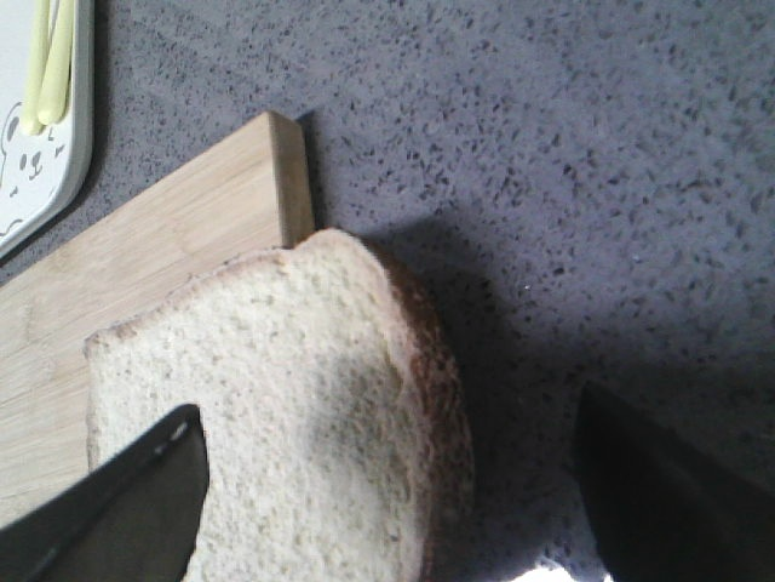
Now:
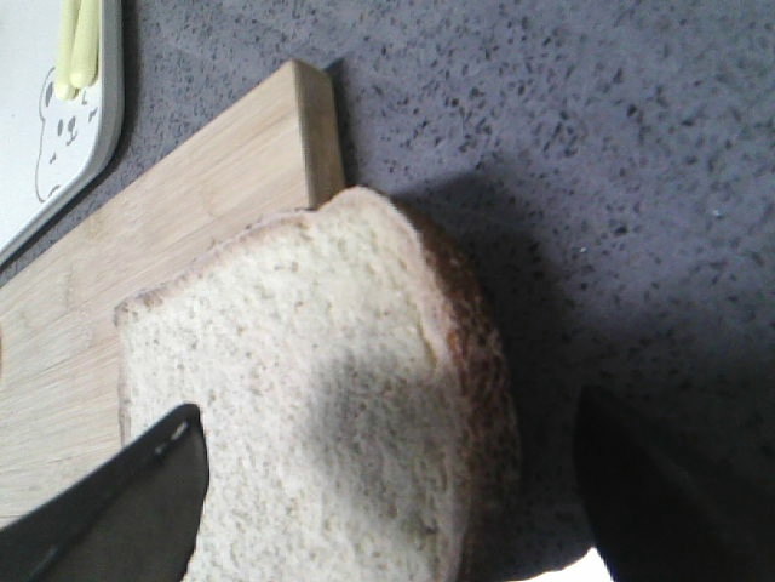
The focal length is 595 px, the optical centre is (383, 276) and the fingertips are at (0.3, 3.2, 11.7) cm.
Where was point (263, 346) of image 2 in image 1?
[238, 374]
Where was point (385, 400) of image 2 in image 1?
[354, 421]
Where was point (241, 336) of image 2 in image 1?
[216, 365]
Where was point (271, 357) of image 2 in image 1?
[246, 384]
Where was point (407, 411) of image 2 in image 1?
[374, 430]
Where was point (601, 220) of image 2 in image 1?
[542, 261]
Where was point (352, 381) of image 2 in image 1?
[324, 404]
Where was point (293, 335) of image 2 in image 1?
[268, 363]
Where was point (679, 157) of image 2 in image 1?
[606, 209]
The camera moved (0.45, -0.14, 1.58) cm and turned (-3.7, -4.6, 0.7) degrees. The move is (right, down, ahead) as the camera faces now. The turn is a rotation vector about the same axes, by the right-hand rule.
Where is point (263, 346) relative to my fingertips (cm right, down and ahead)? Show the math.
Match in image 1: (238, 374)
Lens distortion: small
With the camera's turn undone = (238, 374) rotated by (3.7, 4.6, -0.7) degrees = (290, 335)
Shift in x = 290 − 263 = 27 px
Pixels from centre = 290 − 383 = -93 px
Depth = (focal length × move right − pixels from centre × move ahead) / shift = (595 × 0.45 − (-93) × 1.58) / 27 = (267.75 − (-146.94)) / 27 = 414.69 / 27 = 15.4 cm
Right of the camera = (x − centre x) × depth / focal length = (263 − 383) × 15.4 / 595 = -3.1 cm
Down from the camera = (y − centre y) × depth / focal length = (346 − 276) × 15.4 / 595 = 1.8 cm
Offset = (right, down, depth) − fingertips = (-3.1, 1.8, 15.4) − (0.3, 3.2, 11.7) = (-3.4, -1.4, 3.7) cm
If I closed now, would that point be between the fingertips? no
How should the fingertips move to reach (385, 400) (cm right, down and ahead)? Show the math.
Match in image 1: (354, 421)
Lens distortion: small
With the camera's turn undone = (354, 421) rotated by (3.7, 4.6, -0.7) degrees = (403, 381)
Shift in y = 381 − 400 = -19 px
Pixels from centre = 381 − 276 = 105 px
Depth = (focal length × move down − pixels from centre × move ahead) / shift = (595 × (-0.14) − 105 × 1.58) / (-19) = (-83.3 − 165.9) / (-19) = -249.2 / (-19) = 13.1 cm
Right of the camera = (x − centre x) × depth / focal length = (385 − 383) × 13.1 / 595 = 0.0 cm
Down from the camera = (y − centre y) × depth / focal length = (400 − 276) × 13.1 / 595 = 2.7 cm
Offset = (right, down, depth) − fingertips = (0.0, 2.7, 13.1) − (0.3, 3.2, 11.7) = (-0.3, -0.5, 1.4) cm
If I closed now, would that point be between the fingertips? no
